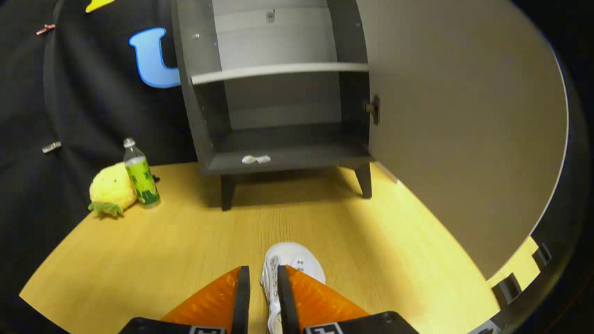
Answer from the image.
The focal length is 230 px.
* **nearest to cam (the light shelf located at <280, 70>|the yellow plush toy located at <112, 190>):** light shelf
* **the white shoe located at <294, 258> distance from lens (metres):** 0.293
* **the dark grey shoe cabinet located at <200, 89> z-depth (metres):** 0.393
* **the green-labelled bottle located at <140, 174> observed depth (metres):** 0.449
